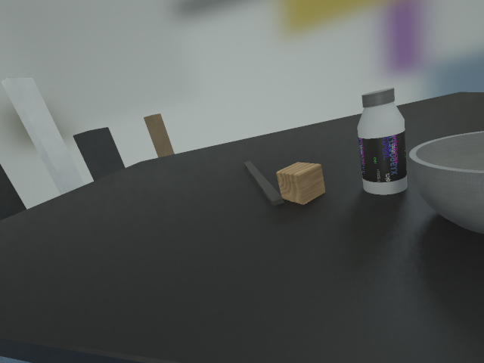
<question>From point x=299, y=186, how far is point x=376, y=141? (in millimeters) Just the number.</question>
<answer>93</answer>
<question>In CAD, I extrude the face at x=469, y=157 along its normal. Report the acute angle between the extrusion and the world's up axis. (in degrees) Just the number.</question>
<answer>78</answer>
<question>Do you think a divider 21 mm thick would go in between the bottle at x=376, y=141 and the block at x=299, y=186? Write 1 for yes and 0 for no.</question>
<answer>1</answer>
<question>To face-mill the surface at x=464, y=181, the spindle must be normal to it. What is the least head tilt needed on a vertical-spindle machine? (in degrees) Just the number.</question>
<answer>88</answer>
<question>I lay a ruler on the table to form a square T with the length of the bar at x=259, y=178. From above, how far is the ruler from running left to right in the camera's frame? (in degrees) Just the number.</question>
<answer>3</answer>
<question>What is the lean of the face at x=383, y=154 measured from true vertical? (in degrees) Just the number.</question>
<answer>0</answer>
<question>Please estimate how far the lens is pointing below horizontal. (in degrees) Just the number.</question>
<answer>17</answer>
